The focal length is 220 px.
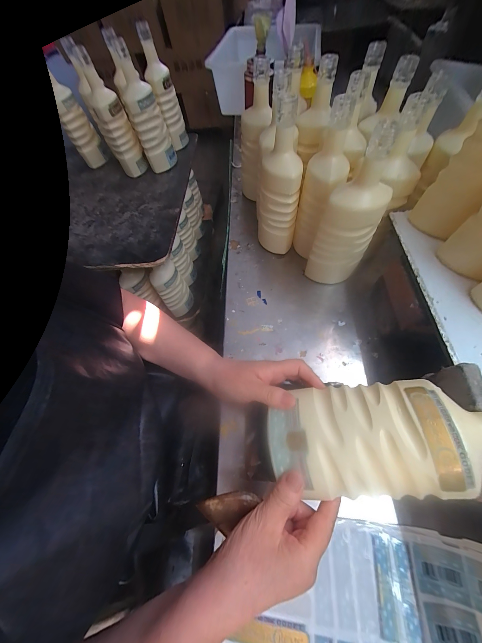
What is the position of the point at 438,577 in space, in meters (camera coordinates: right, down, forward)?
(0.225, 0.292, 0.254)

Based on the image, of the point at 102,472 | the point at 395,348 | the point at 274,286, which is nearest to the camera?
the point at 102,472

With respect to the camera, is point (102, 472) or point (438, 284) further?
point (438, 284)

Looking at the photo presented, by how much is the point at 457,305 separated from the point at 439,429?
190mm

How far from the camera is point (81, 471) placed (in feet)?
0.625

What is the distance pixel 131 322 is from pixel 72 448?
186 mm

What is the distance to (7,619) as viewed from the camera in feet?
0.451

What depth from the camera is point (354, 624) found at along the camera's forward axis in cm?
24.3

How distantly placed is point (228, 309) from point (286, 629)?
42.2cm

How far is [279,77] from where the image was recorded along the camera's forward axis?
333 millimetres

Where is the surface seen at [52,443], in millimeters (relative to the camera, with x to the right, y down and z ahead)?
(-147, 95, 174)

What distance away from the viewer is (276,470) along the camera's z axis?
0.225m

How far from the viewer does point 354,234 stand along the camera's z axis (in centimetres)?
36.3

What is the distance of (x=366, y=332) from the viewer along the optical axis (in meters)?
0.409

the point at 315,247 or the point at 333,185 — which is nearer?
the point at 333,185

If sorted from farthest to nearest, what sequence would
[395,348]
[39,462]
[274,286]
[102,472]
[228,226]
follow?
[228,226]
[274,286]
[395,348]
[102,472]
[39,462]

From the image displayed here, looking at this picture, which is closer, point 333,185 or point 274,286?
point 333,185

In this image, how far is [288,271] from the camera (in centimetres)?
48.9

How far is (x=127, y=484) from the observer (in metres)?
0.216

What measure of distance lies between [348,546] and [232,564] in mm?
181

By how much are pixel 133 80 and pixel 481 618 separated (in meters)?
0.985

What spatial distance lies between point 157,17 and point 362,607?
6.694ft

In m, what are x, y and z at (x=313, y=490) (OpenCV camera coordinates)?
(0.071, 0.166, 0.219)
